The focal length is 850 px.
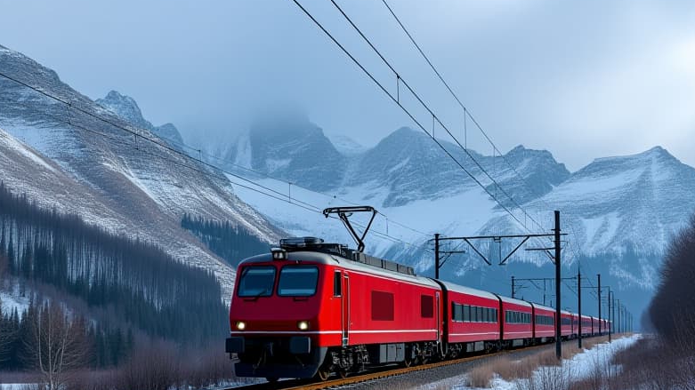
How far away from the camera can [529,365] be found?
33.2m

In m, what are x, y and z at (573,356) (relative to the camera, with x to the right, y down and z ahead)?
(14.07, 10.09, 52.94)

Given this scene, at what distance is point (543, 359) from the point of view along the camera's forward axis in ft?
128

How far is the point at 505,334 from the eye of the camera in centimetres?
5167

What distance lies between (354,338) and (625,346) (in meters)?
46.1

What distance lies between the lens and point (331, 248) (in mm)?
25309

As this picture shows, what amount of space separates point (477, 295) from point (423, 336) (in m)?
12.0

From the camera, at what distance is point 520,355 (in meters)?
45.5

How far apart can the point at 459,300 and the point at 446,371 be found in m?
8.84

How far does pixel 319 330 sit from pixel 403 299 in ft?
24.9

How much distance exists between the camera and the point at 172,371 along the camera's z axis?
2891cm

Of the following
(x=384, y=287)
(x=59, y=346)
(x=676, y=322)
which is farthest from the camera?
(x=59, y=346)

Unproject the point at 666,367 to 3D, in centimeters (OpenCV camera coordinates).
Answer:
(681, 369, 1817)

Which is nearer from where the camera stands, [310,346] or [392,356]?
[310,346]

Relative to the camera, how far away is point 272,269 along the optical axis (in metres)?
23.3

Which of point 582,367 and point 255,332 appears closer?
point 255,332

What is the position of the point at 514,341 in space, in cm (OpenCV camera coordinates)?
(1174, 1031, 5961)

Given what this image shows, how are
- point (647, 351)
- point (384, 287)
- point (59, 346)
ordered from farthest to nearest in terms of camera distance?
point (59, 346) > point (647, 351) > point (384, 287)

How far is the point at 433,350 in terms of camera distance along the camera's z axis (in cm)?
3509

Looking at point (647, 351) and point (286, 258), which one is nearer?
point (286, 258)

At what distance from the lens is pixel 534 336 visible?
6347 centimetres

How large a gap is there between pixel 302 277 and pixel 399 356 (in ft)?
26.0

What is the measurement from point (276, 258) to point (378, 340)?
501cm
